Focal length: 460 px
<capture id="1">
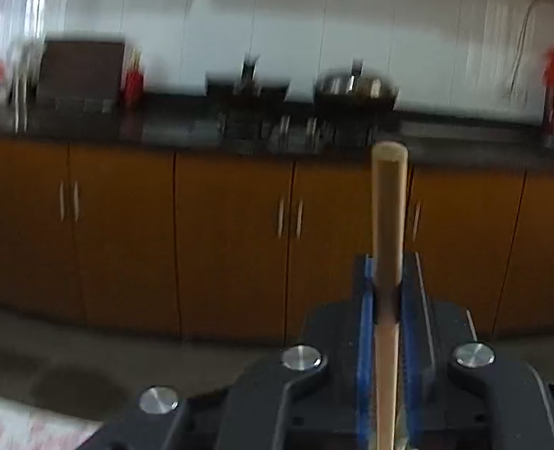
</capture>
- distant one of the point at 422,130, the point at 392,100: point at 422,130
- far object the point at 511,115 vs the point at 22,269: point at 511,115
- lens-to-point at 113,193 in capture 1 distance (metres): 1.46
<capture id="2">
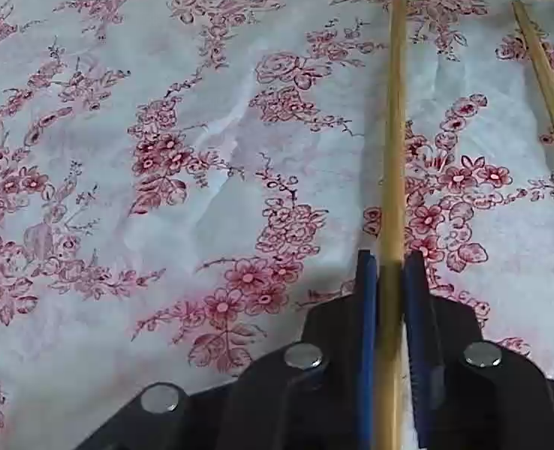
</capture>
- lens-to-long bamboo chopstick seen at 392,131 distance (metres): 0.16
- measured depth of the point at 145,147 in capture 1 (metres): 1.40
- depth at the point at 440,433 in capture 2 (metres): 0.07
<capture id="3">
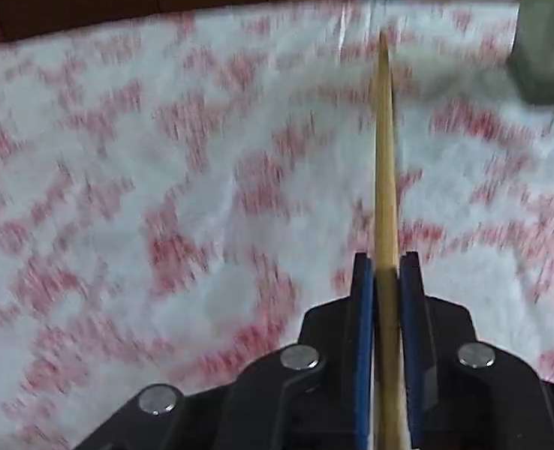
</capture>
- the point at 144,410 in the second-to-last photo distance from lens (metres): 0.07
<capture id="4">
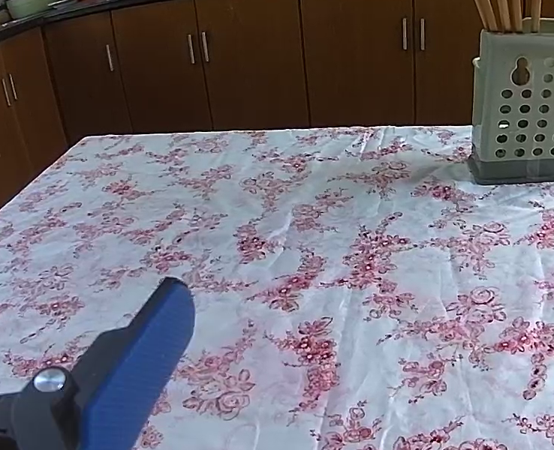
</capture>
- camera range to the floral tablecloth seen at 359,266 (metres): 0.32
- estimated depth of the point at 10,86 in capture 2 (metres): 0.20
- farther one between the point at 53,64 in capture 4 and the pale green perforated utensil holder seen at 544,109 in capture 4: point at 53,64 in capture 4
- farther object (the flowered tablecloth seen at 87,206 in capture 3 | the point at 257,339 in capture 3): flowered tablecloth seen at 87,206 in capture 3
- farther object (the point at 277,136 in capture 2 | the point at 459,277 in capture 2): point at 277,136 in capture 2
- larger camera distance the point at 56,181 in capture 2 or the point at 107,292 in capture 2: point at 56,181 in capture 2
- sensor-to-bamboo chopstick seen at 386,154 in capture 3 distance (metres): 0.15
